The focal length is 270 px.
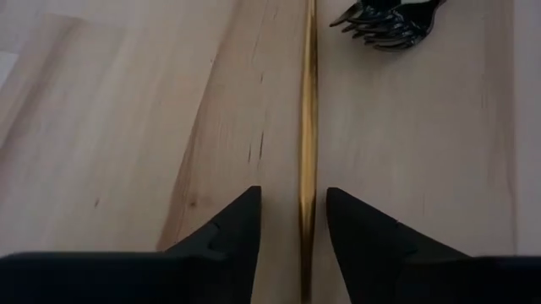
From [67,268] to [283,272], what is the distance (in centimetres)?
8.3

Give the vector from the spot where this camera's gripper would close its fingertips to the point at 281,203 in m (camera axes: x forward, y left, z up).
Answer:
(0.002, 0.006, -0.001)

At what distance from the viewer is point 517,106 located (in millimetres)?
123

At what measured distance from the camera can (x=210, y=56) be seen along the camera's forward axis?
0.13 meters

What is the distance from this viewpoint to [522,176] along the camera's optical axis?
11.5cm

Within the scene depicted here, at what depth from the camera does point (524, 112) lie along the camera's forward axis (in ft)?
0.40

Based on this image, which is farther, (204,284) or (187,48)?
(187,48)

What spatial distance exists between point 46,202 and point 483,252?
178mm

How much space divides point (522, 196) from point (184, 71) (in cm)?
15.6

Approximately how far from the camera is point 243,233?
0.07m

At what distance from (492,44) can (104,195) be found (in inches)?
7.50

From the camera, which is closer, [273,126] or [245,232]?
[245,232]

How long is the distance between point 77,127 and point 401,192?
0.14 meters

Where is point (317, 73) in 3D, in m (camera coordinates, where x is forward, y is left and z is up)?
(0.127, -0.021, 0.037)

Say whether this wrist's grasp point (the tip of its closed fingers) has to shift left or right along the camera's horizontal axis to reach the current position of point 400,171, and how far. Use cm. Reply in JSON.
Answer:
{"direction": "right", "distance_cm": 4.4}

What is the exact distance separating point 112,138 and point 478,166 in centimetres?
15.8

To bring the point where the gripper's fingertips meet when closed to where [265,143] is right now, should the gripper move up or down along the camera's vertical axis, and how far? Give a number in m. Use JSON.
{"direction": "up", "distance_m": 0.024}

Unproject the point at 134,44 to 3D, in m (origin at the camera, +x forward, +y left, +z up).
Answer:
(0.130, 0.066, 0.053)

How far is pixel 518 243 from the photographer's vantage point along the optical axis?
0.11 m

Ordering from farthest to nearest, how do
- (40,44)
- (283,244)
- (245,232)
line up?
1. (40,44)
2. (283,244)
3. (245,232)

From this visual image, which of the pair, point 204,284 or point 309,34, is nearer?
point 204,284

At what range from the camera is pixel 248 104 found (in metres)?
0.12

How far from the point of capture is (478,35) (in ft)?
0.43

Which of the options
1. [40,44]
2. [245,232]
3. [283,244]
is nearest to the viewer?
[245,232]

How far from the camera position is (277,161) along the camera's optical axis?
11.6cm

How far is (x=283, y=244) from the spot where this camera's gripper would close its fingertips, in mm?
17

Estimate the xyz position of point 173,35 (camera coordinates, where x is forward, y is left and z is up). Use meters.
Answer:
(0.131, 0.047, 0.057)
